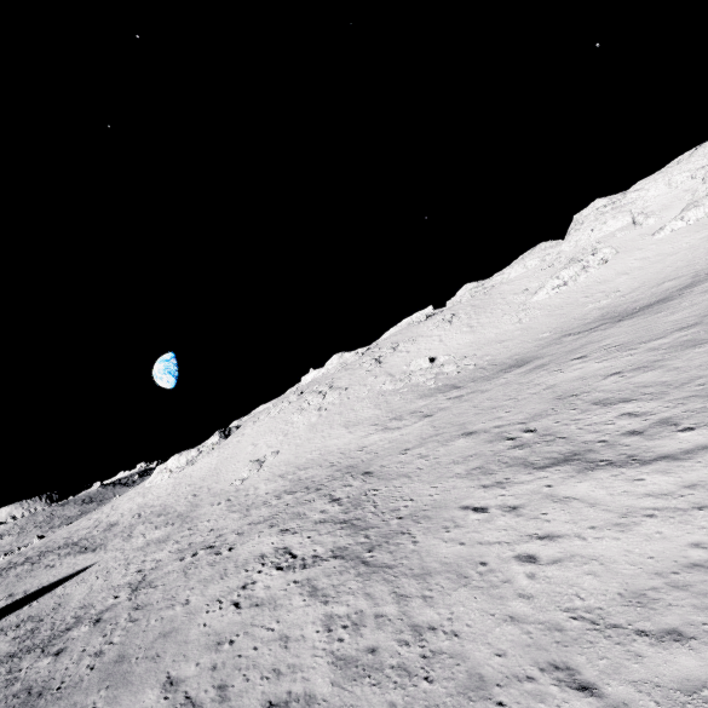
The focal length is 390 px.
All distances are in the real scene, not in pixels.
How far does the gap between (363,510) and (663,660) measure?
13044 mm

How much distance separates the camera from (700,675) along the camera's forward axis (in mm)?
6670

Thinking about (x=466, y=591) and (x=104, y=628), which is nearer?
(x=466, y=591)

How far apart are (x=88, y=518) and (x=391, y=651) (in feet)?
217

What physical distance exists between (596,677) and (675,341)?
1904 cm

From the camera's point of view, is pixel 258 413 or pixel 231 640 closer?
pixel 231 640

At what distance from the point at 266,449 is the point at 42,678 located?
27993 millimetres

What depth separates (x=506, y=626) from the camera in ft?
31.0

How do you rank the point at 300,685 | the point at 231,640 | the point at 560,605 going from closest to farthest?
the point at 560,605, the point at 300,685, the point at 231,640

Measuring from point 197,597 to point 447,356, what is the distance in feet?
112

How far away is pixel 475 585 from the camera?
36.7 feet

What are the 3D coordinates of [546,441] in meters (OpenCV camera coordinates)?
(8.68, 3.93, 17.21)

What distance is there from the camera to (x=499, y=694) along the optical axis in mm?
7973

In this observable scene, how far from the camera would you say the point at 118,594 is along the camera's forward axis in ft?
78.6

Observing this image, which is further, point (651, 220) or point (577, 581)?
point (651, 220)

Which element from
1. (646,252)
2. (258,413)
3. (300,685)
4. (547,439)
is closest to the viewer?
(300,685)

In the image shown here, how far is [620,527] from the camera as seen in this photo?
423 inches

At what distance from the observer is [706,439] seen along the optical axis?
486 inches

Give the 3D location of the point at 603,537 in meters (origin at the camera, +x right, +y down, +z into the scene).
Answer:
(6.96, 5.13, 10.67)

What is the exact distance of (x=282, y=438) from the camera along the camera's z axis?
45014 millimetres

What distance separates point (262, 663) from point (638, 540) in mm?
11153

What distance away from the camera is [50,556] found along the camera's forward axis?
42.0m

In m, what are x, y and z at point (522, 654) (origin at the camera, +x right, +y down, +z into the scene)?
(3.74, 6.64, 8.59)
